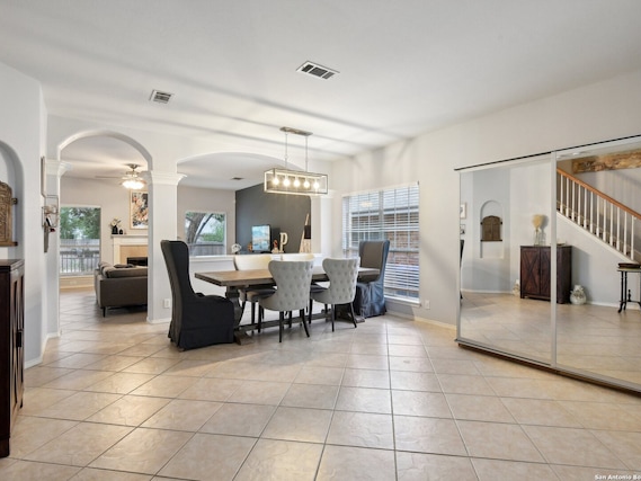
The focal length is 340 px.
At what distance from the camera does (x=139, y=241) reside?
925cm

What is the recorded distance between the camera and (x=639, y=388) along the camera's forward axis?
2524mm

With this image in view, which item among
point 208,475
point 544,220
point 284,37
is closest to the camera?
point 208,475

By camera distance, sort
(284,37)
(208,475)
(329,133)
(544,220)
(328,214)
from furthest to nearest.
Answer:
(328,214) > (329,133) > (544,220) > (284,37) > (208,475)

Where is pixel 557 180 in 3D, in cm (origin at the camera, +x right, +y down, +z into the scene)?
(225, -57, 319)

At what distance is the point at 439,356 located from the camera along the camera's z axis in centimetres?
348

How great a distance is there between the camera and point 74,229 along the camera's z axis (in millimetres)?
8926

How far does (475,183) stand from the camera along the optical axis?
3.86 meters

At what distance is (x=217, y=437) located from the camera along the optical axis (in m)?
2.09

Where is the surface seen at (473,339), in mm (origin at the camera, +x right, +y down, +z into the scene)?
(1696, 1095, 3736)

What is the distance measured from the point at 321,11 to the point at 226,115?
2.22 m

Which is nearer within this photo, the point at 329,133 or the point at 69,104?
the point at 69,104

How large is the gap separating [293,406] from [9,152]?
3.25 metres

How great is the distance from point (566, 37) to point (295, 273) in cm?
317

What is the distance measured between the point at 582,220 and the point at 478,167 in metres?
1.20

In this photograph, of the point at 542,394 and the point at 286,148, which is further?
the point at 286,148

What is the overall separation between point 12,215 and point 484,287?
4763 mm

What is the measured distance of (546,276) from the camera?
3.33 metres

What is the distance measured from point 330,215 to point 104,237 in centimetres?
626

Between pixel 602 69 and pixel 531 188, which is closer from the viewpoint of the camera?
pixel 602 69

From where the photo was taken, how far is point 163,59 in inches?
113

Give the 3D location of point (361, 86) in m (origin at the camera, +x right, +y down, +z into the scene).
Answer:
(0.40, -1.50, 3.32)

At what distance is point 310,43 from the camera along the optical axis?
2594mm
